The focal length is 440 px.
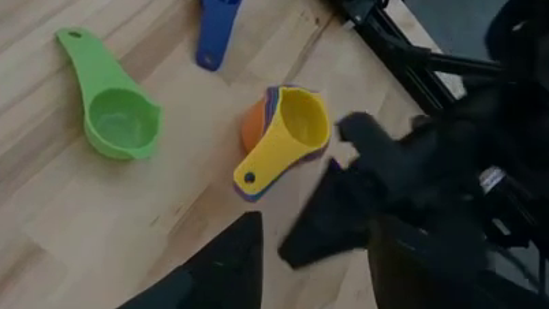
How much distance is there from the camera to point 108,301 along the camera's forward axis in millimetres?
331

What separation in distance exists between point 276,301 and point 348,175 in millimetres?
177

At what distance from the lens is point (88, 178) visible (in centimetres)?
35.2

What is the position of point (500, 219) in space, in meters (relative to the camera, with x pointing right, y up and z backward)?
(0.409, -0.117, -0.790)

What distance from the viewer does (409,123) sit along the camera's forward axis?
67.1 cm

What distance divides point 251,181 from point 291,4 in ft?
1.00

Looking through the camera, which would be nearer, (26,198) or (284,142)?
(26,198)

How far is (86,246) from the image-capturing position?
33.4cm

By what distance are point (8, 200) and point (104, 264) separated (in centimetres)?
8.2

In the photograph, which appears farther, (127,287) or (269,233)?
(269,233)

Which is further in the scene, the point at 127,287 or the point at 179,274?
the point at 127,287

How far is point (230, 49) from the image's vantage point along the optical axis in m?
0.50

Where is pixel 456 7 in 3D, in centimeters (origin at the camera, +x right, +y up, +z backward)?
(125.1, 100.8, -300.8)

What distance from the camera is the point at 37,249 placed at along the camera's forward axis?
313mm

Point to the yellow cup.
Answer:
(288,131)

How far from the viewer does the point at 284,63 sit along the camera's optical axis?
54.4 centimetres

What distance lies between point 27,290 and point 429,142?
299 mm

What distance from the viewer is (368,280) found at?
0.51 m
